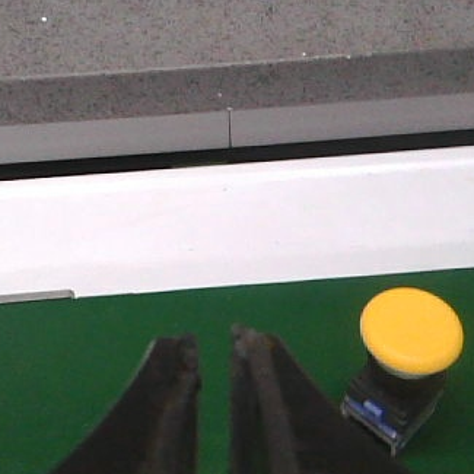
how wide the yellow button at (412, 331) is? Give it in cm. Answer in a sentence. The span of the yellow button at (412, 331) from edge to edge is 3.7 centimeters.
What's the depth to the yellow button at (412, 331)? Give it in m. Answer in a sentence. Seen from the camera, the yellow button at (412, 331) lies at a depth of 0.268 meters.
